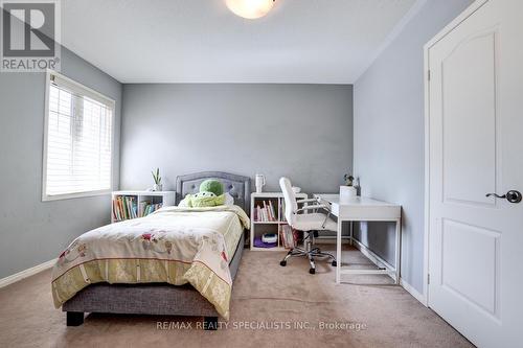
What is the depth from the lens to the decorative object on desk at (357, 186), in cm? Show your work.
Opposite edges: (356, 176), (358, 195)
True size across the view ≈ 28.0 cm
Size in pixels = √((358 - 356)² + (195 - 176)²) = 19 px
Focal length ≈ 240 px
Depth = focal length × true size / size in pixels = 240 × 28.0 / 19 = 353.7 cm
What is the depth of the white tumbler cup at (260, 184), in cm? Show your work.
Opposite edges: (260, 174), (260, 193)
True size across the view ≈ 28.2 cm
Size in pixels = 193 - 174 = 19 px
Depth = focal length × true size / size in pixels = 240 × 28.2 / 19 = 356.2 cm
